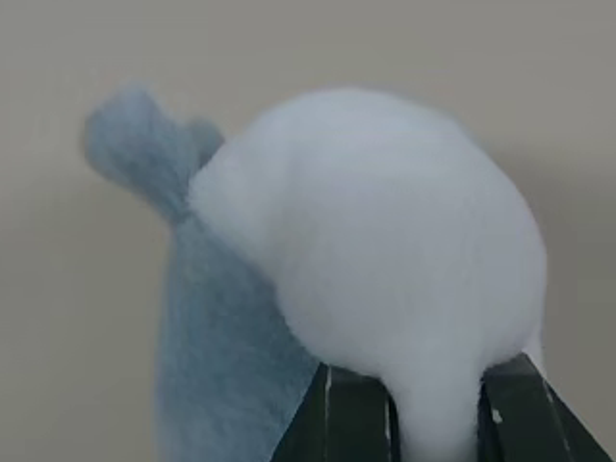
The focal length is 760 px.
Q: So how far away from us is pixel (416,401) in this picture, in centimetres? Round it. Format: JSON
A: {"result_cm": 7}
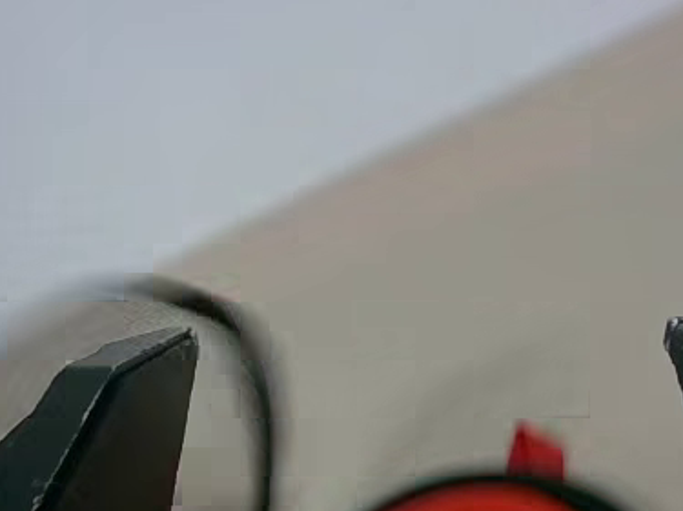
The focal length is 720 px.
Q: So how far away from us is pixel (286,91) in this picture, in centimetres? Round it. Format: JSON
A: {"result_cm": 64}
